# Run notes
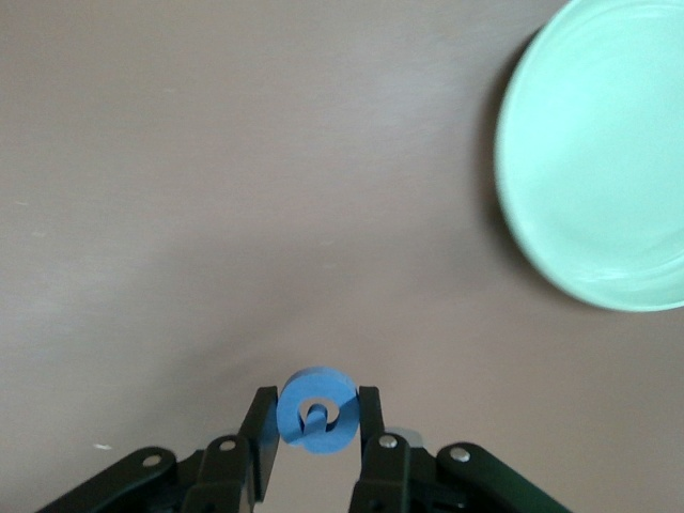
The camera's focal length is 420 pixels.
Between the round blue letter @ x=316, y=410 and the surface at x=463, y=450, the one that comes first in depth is the surface at x=463, y=450.
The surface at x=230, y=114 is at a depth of 9.7 inches.
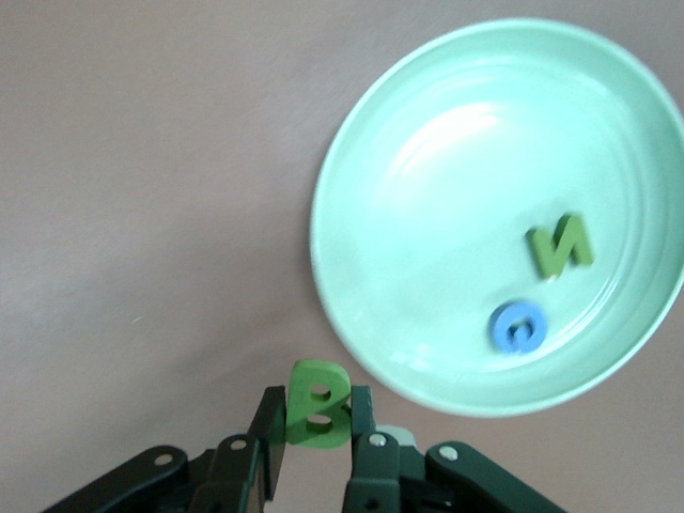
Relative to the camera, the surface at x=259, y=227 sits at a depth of 8.8 inches.
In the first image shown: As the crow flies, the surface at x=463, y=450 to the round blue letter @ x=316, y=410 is 2.4 inches.
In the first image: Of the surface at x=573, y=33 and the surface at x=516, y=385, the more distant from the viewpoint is the surface at x=516, y=385.
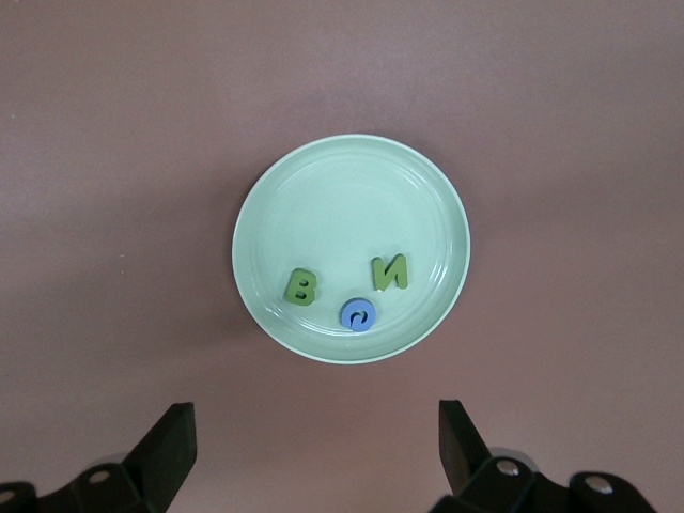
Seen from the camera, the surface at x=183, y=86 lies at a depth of 12.5 inches.
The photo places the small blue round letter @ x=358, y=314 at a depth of 14.8 inches.
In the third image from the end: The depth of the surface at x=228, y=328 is 10.5 inches.
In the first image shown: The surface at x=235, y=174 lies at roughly 9.9 inches from the camera.
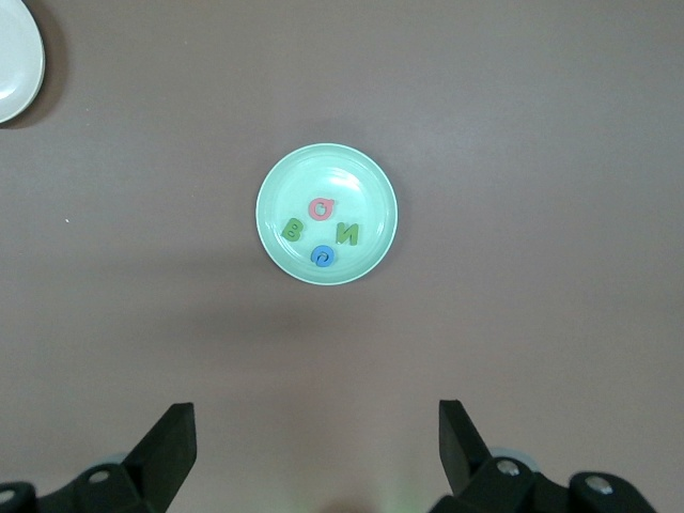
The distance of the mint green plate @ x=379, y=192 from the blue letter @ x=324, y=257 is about 4.8 inches.
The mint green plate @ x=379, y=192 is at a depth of 23.0 inches.
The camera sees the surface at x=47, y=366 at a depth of 25.6 inches.
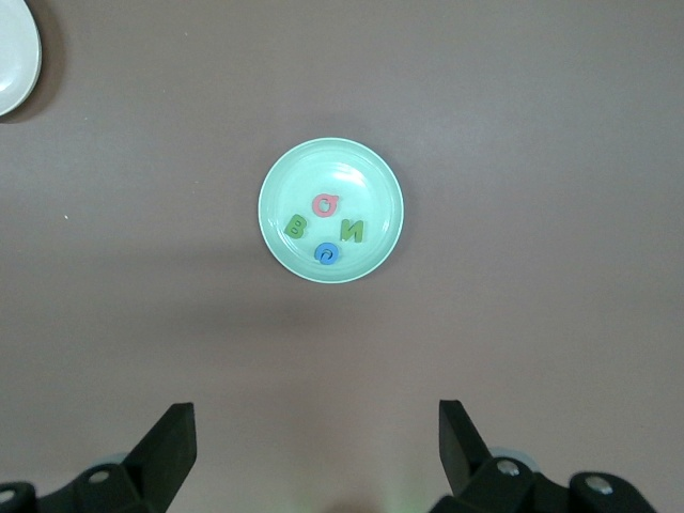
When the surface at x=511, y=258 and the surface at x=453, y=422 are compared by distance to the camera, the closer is the surface at x=453, y=422.
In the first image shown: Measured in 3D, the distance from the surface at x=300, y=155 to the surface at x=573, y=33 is 6.8 inches.
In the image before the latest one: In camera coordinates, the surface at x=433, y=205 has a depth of 23.5 inches.
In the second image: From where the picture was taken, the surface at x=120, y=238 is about 8.7 inches away.
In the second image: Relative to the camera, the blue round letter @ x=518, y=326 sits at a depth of 9.3 inches.
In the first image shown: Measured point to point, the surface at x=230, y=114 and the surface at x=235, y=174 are 1.4 inches apart.
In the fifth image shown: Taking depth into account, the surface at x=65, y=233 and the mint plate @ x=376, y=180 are 18.2 inches apart.
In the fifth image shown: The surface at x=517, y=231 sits 23.0 inches from the camera.
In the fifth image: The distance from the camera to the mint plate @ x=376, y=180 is 22.4 inches.
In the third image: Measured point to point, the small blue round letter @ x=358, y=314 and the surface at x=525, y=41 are 10.5 inches apart.
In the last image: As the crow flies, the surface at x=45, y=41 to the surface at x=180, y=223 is 11.8 inches.
